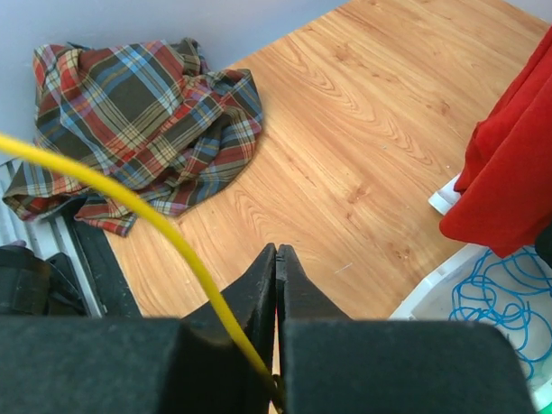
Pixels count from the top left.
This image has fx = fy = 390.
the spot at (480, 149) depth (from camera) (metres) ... 0.28
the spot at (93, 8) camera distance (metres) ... 0.51
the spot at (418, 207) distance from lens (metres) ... 0.45
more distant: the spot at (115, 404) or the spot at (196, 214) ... spot at (196, 214)
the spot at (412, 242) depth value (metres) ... 0.43
